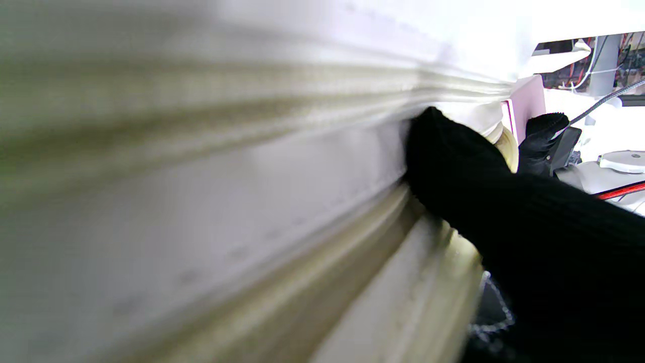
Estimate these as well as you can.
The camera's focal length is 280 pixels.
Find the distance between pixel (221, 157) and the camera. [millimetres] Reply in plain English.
Pixel (221, 157) sits 58 millimetres from the camera.
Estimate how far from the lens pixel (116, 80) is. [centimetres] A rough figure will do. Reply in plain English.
Measured from the camera, pixel (116, 80) is 5 centimetres away.
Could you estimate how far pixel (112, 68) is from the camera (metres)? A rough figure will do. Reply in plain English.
The range from the camera to pixel (112, 68) is 0.05 metres.
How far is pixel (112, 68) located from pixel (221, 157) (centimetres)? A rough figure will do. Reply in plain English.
The real-world distance between pixel (112, 68) and pixel (221, 157) is approximately 2 centimetres.
